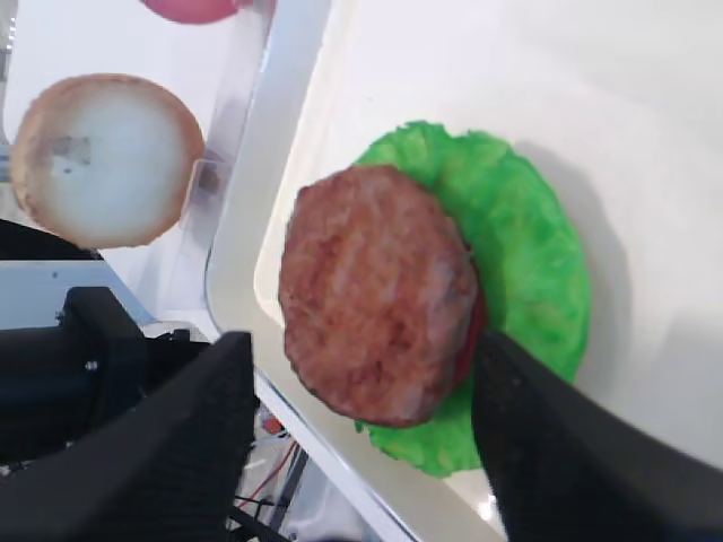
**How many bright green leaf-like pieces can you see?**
Just one

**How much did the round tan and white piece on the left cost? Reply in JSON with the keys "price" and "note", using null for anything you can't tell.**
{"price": null, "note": "The photo doesn't show what it cost."}

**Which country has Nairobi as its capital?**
Kenya

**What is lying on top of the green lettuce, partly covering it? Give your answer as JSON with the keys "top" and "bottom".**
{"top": "brown patty", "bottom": "green lettuce"}

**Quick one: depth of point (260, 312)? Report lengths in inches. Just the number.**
11.8

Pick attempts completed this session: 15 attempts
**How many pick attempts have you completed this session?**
I have completed 15 attempts this session.

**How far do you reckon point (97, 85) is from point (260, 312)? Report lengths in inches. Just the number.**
5.4

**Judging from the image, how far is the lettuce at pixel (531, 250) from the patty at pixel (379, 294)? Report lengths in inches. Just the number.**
2.0

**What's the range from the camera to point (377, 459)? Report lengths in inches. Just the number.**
8.8

